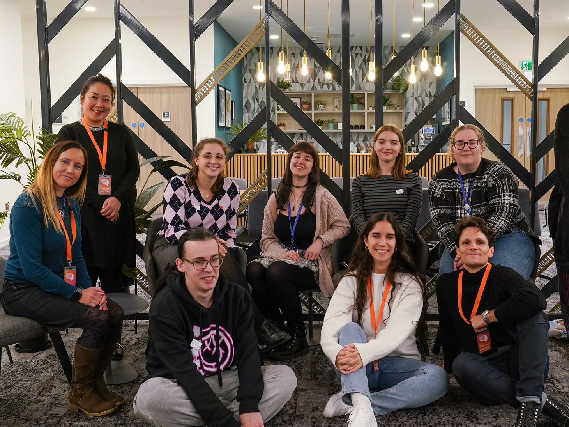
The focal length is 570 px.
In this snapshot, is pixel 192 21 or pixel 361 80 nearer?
pixel 192 21

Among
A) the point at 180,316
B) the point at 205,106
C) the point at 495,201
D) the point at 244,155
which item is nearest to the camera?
the point at 180,316

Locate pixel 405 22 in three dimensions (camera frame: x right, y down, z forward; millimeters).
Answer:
(2046, -3223, 9479)

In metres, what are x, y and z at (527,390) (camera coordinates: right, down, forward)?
(0.93, 0.68, 2.13)

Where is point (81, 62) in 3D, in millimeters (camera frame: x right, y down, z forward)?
(-3278, -2444, 9346)

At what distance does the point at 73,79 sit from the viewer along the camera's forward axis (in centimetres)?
946

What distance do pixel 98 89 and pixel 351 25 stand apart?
7038mm

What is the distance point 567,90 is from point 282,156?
5746 millimetres

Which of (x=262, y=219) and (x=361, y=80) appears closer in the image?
(x=262, y=219)

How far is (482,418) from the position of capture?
2.34 m

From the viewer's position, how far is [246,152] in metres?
8.47

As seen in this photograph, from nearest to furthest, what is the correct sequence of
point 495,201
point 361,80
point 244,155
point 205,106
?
point 495,201 < point 244,155 < point 205,106 < point 361,80

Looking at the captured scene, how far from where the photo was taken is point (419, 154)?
3599 millimetres

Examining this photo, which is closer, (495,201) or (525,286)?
(525,286)

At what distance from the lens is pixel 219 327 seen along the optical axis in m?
2.23

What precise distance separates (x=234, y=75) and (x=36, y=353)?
310 inches

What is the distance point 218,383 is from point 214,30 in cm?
764

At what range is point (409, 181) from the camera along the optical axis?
3326mm

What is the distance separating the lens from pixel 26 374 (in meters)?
3.02

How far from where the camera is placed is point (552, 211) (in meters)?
3.18

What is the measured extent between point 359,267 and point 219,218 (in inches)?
35.8

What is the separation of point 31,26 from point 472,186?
863 cm

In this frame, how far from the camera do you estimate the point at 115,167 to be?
10.6ft
